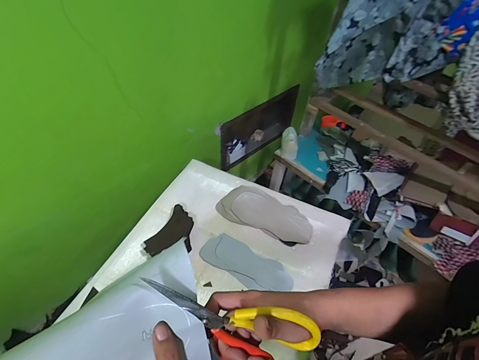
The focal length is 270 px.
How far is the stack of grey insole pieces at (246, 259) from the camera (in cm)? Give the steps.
Endpoints: (205, 242), (291, 290)
Real span ~ 29.0 cm
Span in the image = sqrt((291 - 205)**2 + (290 - 242)**2) = 98 px
Distance = focal length * real span / span in the image = 270 * 29.0 / 98 = 79.9 cm
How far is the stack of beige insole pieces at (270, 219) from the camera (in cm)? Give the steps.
Endpoints: (220, 199), (311, 237)
Real span ~ 33.1 cm
Span in the image = sqrt((311 - 220)**2 + (237 - 199)**2) = 99 px
Distance = focal length * real span / span in the image = 270 * 33.1 / 99 = 90.3 cm
